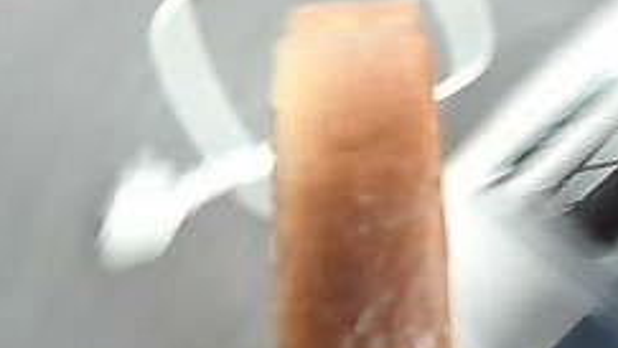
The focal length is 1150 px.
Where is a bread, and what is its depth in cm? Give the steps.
Pixel: (362, 273)
Edges: (277, 292), (445, 287)
Span in the image = √((445 - 277)² + (292 - 287)²) = 168 px
Physical span ≈ 1.6 cm
Distance = focal length · physical span / span in the image = 1150 · 1.6 / 168 = 11.0 cm
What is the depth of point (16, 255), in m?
0.61
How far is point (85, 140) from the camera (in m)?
0.64
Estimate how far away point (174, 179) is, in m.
0.60
